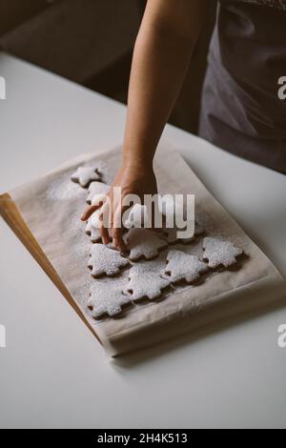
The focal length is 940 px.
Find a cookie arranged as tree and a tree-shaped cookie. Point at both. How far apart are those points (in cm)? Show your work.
Cookie arranged as tree: pixel (106, 261), depth ~ 150.3 cm
Tree-shaped cookie: pixel (184, 267), depth ~ 147.9 cm
Gap across the image ~ 12.5 cm
Depth gap = 150.3 - 147.9 = 2.4 cm
Total distance = sqrt(gap across the image**2 + depth gap**2) = sqrt(12.5**2 + 2.4**2) = 12.7 cm
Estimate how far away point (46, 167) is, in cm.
172.2
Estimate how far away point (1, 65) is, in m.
1.951
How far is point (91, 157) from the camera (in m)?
1.692
